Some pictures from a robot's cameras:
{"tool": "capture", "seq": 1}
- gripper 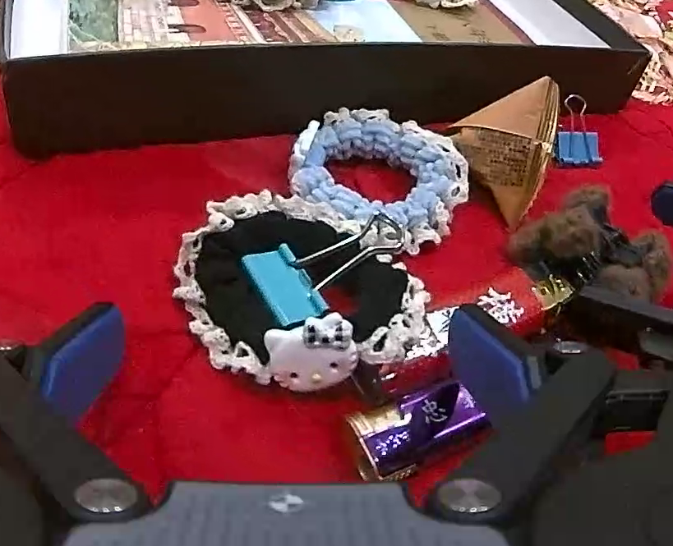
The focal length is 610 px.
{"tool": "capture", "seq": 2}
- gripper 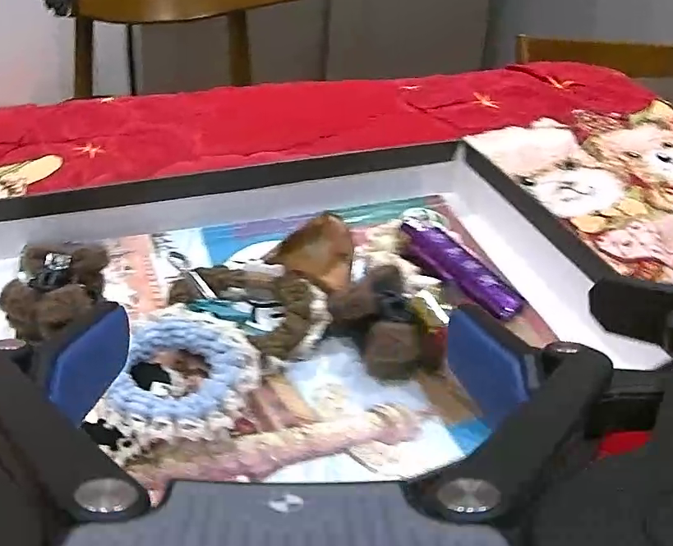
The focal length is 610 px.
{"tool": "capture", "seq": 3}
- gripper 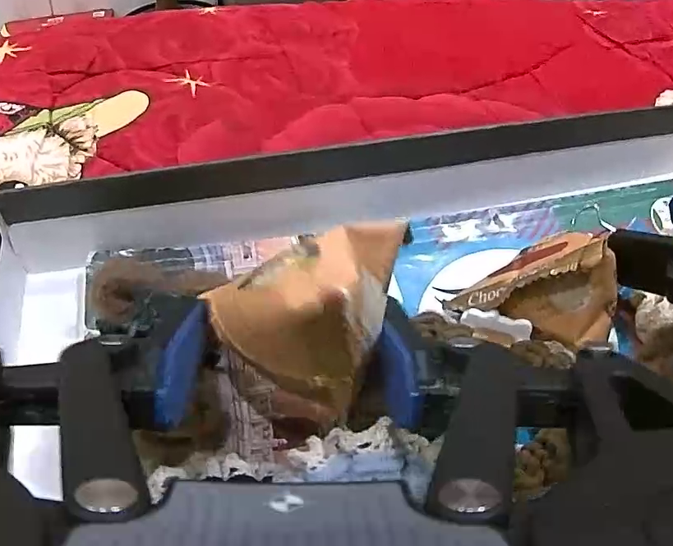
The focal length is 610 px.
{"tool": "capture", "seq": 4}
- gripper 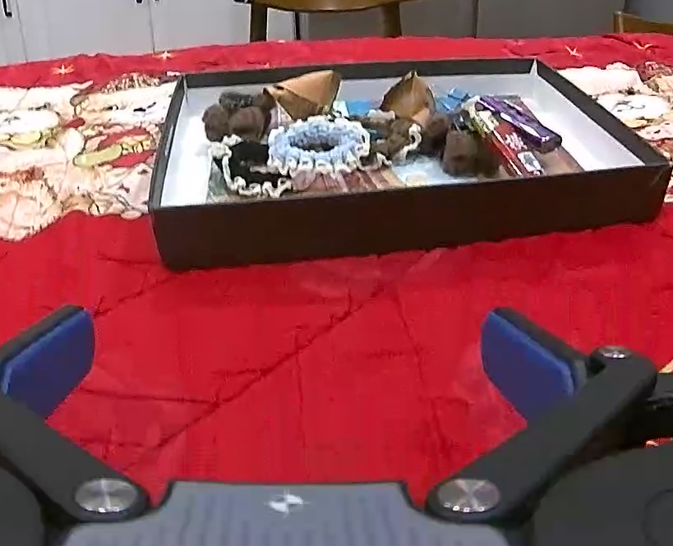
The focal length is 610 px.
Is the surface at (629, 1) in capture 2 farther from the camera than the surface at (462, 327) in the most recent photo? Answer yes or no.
Yes
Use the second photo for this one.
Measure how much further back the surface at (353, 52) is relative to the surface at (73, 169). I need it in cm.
104.3
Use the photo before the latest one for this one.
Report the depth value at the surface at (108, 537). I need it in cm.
5.7
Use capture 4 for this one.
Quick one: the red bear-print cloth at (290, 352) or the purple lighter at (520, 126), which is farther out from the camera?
purple lighter
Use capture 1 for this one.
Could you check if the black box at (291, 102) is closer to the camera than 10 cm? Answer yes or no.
No
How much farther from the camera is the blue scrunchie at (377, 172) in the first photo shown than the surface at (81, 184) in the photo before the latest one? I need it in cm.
4.4
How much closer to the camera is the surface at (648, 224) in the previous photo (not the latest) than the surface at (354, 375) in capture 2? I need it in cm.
4.5
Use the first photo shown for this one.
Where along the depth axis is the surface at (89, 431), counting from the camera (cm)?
14.5
